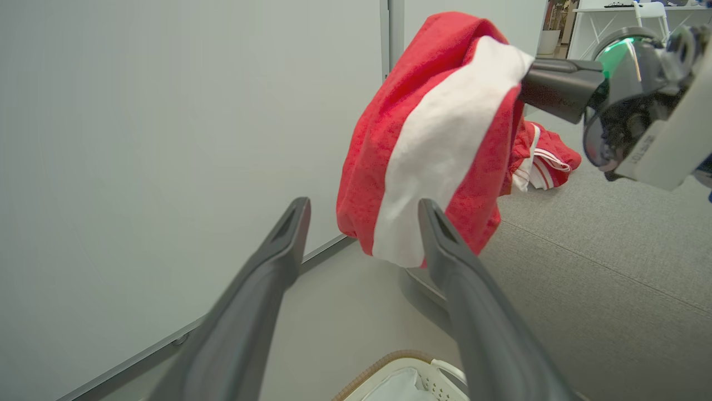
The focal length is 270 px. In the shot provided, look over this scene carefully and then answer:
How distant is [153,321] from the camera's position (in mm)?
539

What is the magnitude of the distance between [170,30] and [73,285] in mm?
451

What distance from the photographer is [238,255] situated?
61.8 cm

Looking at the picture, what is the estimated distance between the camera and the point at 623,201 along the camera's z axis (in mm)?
396

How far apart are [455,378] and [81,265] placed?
0.632 m

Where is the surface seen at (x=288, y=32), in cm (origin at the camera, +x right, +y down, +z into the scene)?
(-13.2, -30.8, 52.0)

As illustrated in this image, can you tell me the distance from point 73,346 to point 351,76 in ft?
2.574

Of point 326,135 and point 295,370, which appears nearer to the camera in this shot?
point 295,370

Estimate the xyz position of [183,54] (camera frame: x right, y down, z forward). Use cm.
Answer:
(-27.8, -21.9, 42.3)

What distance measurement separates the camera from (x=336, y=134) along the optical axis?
68.6cm

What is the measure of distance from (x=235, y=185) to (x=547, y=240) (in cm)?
56.5

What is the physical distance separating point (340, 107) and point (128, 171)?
0.447 metres

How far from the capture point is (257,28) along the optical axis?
0.481 metres

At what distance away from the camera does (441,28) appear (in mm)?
158

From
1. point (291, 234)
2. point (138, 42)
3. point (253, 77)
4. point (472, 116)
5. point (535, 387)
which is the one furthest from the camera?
point (253, 77)

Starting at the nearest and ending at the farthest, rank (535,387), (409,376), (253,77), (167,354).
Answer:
1. (535,387)
2. (409,376)
3. (253,77)
4. (167,354)

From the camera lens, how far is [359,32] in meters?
0.626

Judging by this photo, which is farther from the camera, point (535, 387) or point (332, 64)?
point (332, 64)

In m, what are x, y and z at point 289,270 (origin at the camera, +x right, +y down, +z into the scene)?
(-0.020, 0.024, 0.081)

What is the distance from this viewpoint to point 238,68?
1.591 ft

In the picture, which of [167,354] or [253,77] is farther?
[167,354]

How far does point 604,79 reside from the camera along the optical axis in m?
0.141

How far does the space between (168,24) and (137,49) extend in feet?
0.196
